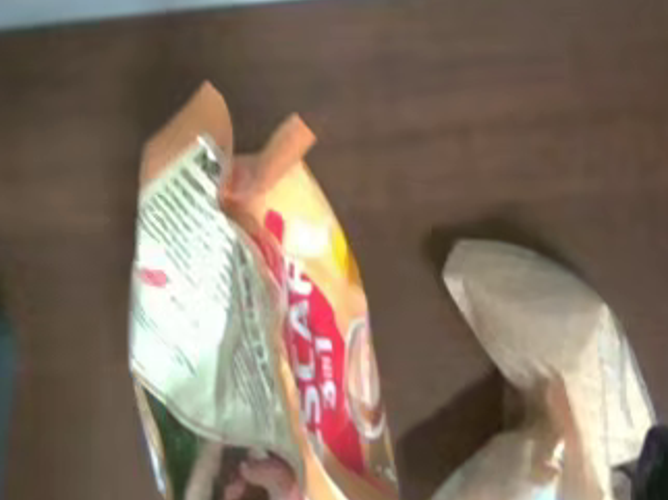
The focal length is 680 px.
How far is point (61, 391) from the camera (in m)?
0.414
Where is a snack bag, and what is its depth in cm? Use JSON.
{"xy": [249, 335], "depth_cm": 24.5}
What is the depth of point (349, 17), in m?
0.447
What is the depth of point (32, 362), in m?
0.423
